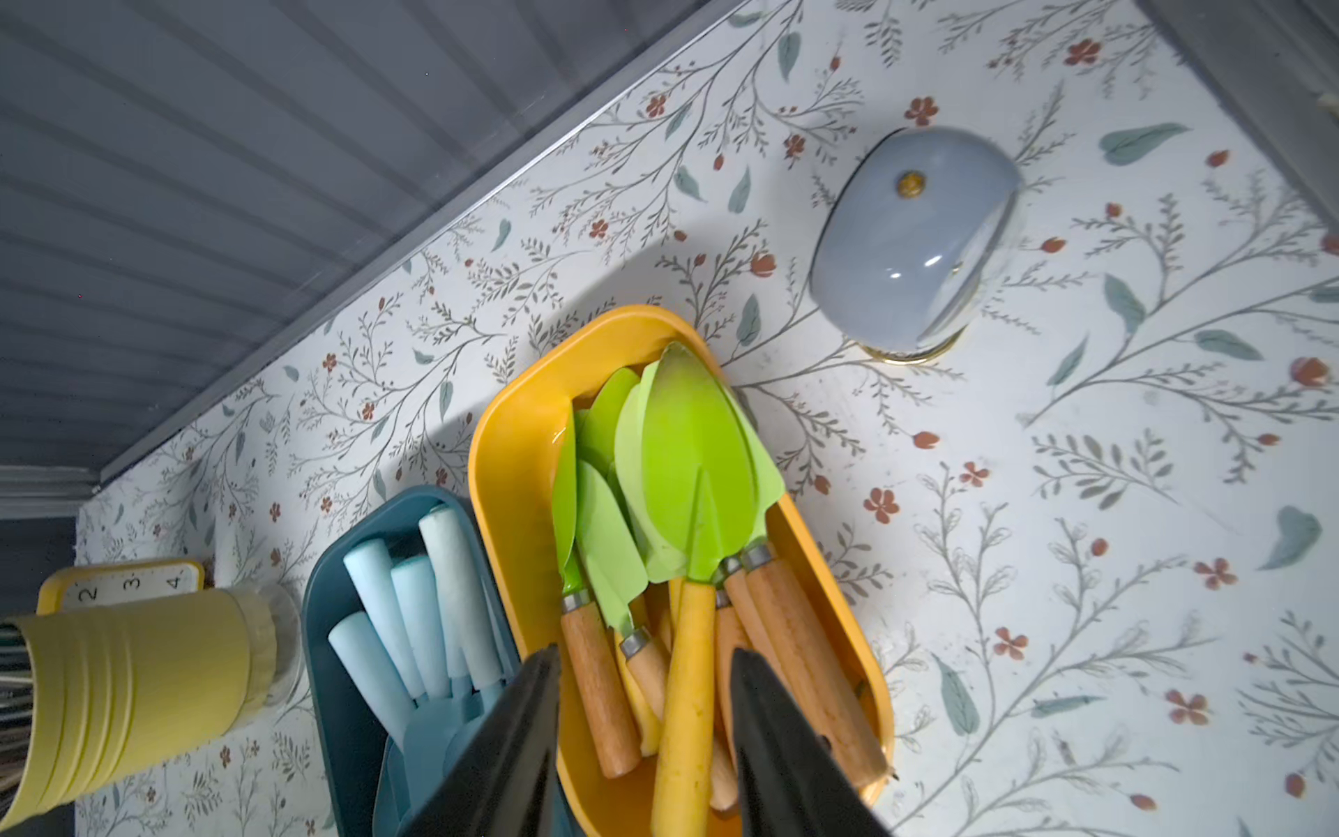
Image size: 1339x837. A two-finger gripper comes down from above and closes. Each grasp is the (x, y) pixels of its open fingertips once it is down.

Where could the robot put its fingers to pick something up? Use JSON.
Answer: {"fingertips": [[801, 234], [1031, 262]]}

